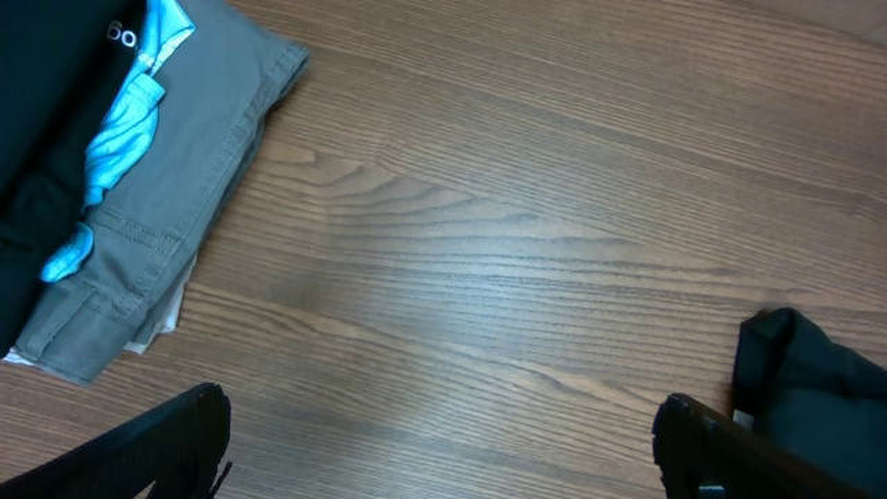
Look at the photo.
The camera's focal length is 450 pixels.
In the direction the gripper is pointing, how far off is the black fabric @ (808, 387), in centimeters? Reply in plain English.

Counting only the direction the gripper points, the black fabric @ (808, 387) is ahead of the jaw tips by 20.0 centimetres.

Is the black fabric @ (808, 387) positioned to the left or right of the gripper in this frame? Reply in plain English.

With respect to the fingers, the black fabric @ (808, 387) is located on the right.

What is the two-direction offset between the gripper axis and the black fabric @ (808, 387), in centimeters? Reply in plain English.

Aligning the claw with the black fabric @ (808, 387) in the end effector's frame takes 28.8 centimetres to the right and 18.0 centimetres down.

